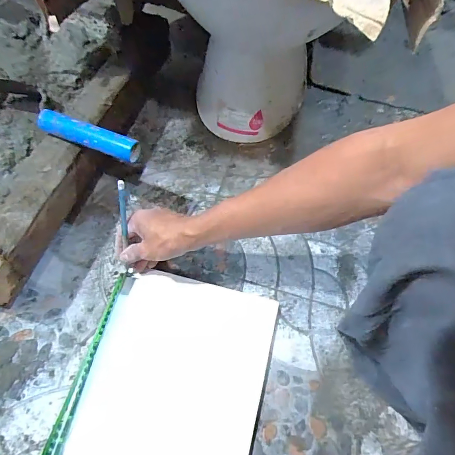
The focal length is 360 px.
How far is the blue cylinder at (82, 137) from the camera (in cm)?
52.4
